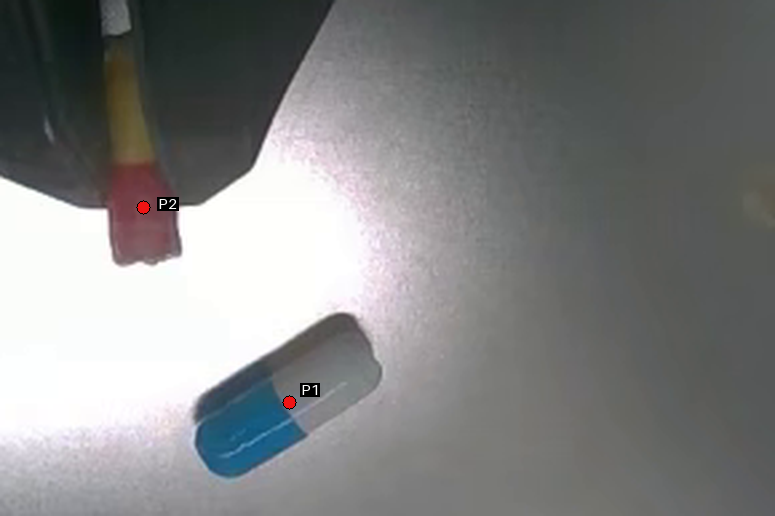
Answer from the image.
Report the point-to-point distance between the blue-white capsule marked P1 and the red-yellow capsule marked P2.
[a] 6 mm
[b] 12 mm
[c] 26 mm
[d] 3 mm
[c] 26 mm
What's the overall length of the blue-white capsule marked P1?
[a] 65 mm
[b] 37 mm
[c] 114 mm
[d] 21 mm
[d] 21 mm
